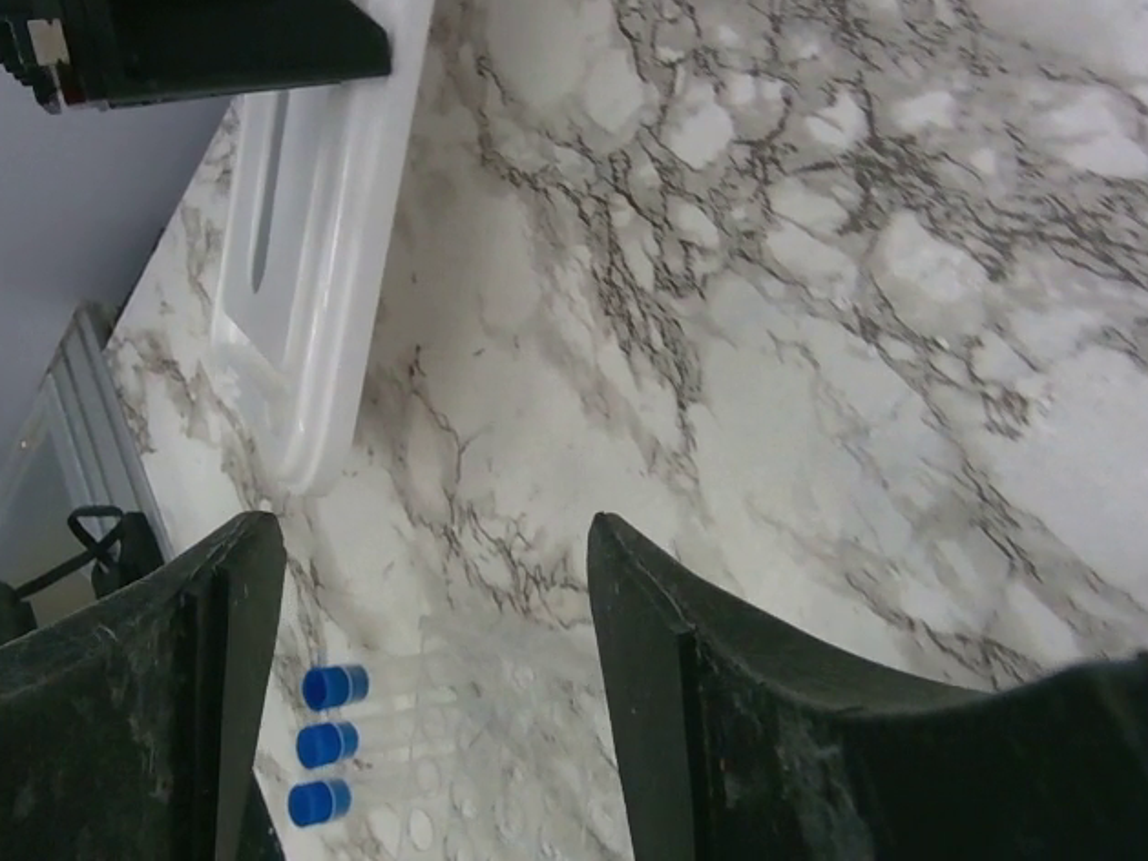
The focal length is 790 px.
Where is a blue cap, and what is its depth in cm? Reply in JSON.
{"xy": [318, 798], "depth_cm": 24.5}
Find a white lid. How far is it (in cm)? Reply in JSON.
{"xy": [323, 135], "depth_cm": 25.6}
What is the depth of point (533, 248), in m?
0.314
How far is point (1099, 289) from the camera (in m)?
0.192
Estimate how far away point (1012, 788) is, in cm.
3.9
